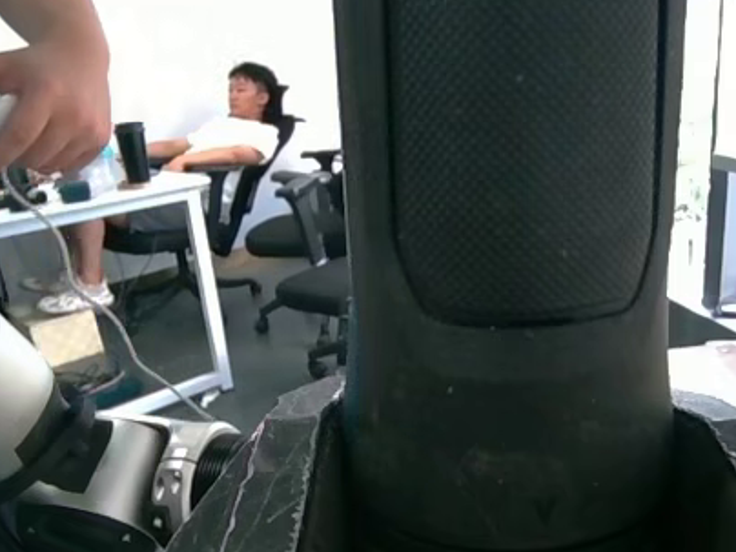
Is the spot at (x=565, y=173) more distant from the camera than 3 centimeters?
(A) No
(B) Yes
B
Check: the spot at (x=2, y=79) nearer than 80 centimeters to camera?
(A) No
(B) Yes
B
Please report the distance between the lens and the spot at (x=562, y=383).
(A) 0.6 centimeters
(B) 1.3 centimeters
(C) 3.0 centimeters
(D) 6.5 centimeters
D
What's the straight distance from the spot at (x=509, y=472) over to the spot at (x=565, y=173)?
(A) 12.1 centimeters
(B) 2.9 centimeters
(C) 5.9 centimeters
B
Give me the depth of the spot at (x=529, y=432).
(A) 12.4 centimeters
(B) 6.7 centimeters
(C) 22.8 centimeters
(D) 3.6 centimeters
B
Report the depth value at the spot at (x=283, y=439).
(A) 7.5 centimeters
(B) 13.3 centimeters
A
